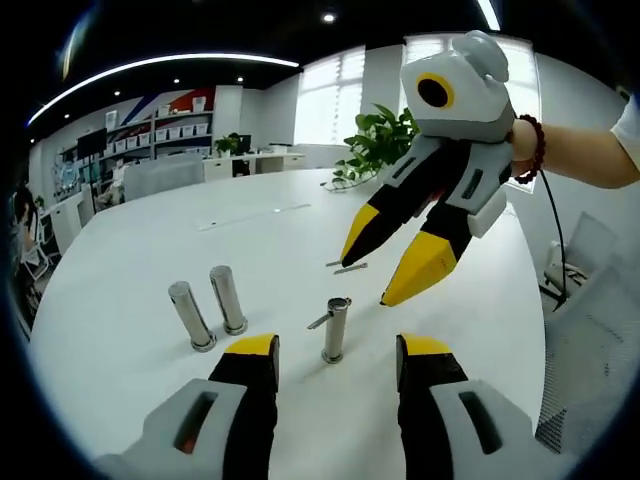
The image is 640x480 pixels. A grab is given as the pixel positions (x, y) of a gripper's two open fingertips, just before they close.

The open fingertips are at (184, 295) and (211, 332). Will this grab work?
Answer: Yes

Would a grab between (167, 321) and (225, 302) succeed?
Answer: No

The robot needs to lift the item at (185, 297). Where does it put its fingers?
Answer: [[176, 330], [204, 303]]

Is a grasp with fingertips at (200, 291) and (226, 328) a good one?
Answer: No

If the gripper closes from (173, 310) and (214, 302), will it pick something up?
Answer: No

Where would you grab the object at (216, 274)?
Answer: [[206, 305], [249, 294]]

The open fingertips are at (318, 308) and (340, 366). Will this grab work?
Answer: Yes

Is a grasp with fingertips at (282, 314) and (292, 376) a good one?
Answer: No

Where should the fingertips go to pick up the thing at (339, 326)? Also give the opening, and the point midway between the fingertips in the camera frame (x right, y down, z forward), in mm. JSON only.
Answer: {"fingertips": [[302, 319], [369, 343]], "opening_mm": 56, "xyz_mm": [0, 66, 150]}

